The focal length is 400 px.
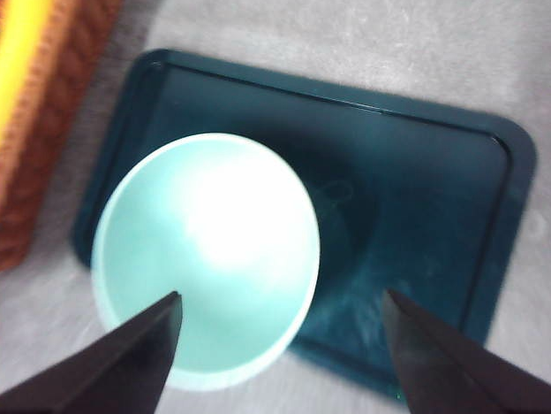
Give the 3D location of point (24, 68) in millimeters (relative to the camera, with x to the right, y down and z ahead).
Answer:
(-162, -89, 260)

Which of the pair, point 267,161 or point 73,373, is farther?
point 267,161

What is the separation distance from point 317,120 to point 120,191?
4.84 inches

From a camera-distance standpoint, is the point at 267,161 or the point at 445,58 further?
the point at 445,58

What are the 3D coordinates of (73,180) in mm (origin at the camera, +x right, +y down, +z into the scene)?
(-149, -20, 297)

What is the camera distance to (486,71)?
228mm

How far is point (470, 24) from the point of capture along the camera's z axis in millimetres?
234

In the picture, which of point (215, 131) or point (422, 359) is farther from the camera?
point (215, 131)

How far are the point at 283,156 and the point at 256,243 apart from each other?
5.8 centimetres

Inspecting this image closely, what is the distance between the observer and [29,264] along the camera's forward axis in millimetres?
297

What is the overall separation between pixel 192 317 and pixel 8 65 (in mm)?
202

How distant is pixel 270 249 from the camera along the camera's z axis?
0.24m

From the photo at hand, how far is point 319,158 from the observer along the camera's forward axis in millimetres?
244

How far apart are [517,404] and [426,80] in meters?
0.21

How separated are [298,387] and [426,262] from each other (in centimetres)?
10.3

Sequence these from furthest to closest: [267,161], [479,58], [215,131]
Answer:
[215,131]
[479,58]
[267,161]

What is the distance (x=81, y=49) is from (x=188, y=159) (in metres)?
0.13

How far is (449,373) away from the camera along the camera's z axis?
0.267ft

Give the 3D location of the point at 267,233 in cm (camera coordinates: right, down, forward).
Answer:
(-0.5, 1.7, 24.3)

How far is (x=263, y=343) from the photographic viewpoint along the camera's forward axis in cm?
19.2

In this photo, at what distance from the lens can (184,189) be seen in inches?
9.43

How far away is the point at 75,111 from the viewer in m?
0.30

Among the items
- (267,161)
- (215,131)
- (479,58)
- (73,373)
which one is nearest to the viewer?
(73,373)
